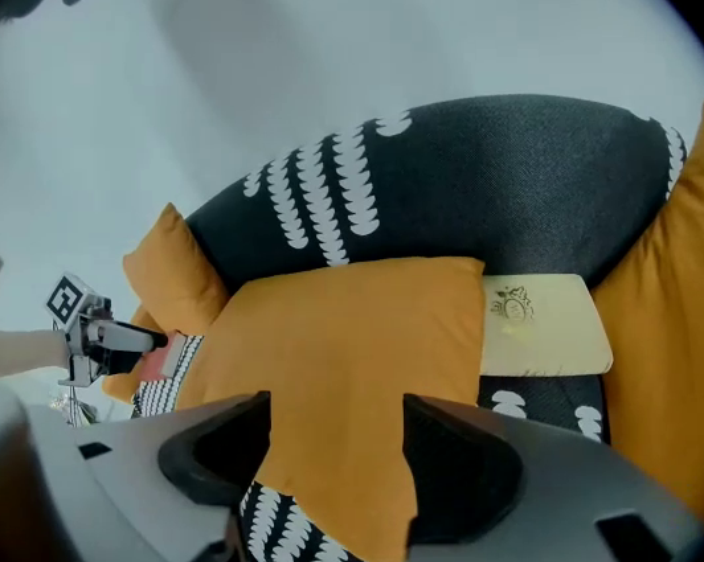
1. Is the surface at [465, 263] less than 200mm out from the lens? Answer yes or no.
No
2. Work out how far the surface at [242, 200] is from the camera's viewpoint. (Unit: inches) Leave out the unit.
14.0
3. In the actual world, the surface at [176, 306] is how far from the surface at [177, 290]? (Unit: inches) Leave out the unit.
3.0
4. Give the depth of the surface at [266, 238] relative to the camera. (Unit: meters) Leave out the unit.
0.387
